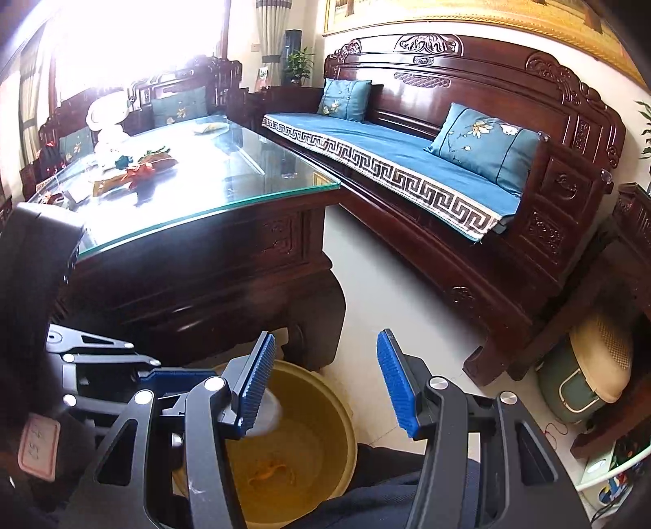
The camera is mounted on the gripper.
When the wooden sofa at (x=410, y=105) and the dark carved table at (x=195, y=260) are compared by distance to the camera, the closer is the dark carved table.
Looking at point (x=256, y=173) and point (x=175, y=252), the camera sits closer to point (x=175, y=252).
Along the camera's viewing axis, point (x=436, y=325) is 784 millimeters out.
